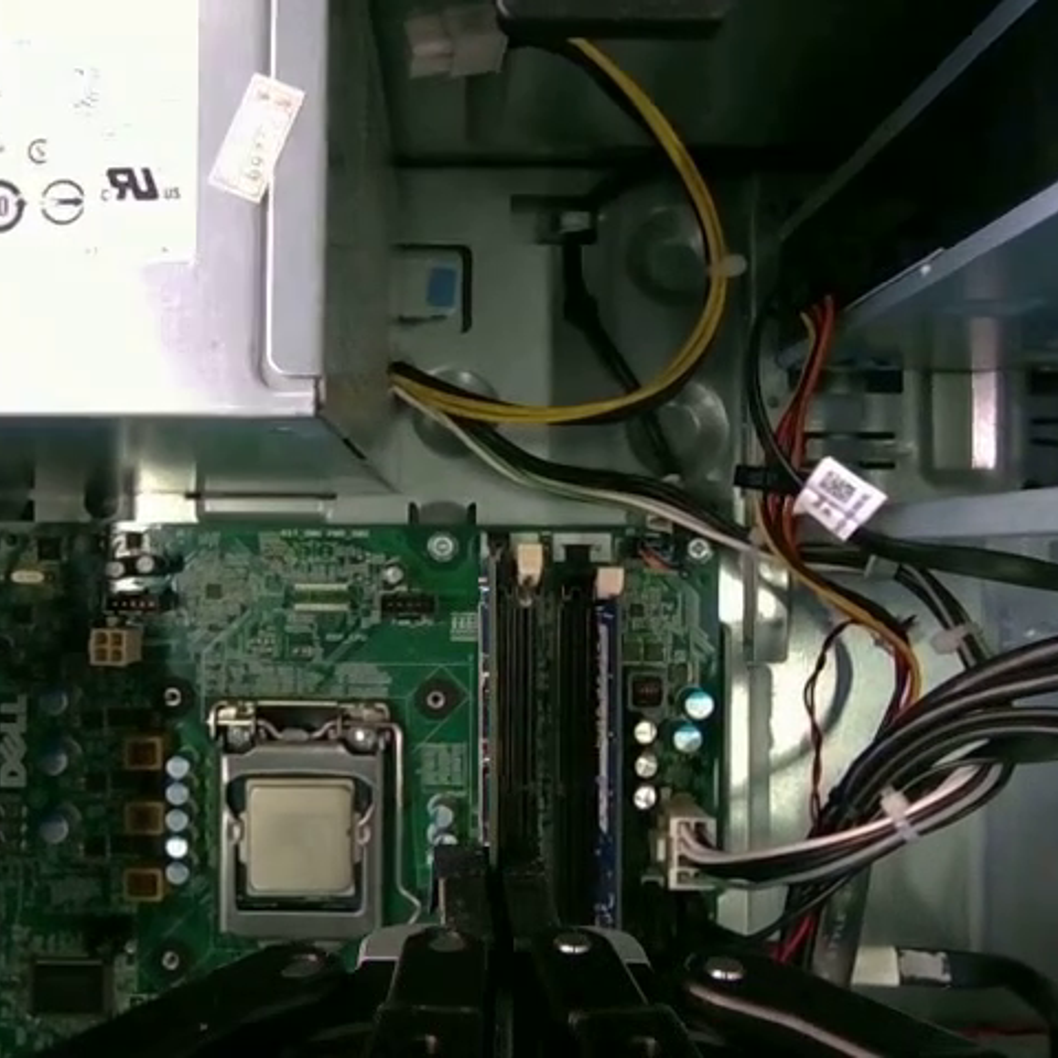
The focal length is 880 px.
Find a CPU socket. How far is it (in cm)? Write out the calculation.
Position in the image: (303, 761)
Edges: (223, 821), (378, 821)
Size in the image = 378 − 223 = 155 px
True size ≈ 4.2 cm
Depth = focal length × true size / size in the image = 880 × 4.2 / 155 = 23.8 cm
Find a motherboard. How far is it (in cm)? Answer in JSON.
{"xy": [181, 748], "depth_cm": 24.6}
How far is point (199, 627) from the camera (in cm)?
24.8
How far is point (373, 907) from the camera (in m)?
0.241
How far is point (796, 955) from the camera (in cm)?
19.3
